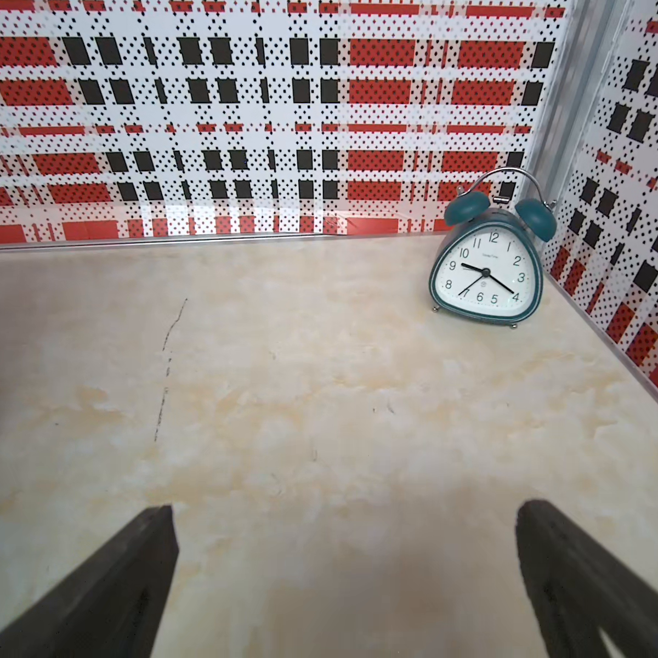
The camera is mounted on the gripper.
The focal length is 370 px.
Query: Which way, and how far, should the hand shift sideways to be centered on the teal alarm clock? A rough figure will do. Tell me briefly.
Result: Maybe 12 cm to the right.
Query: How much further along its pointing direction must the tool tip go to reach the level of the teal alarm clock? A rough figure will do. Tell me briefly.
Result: About 22 cm, forward only.
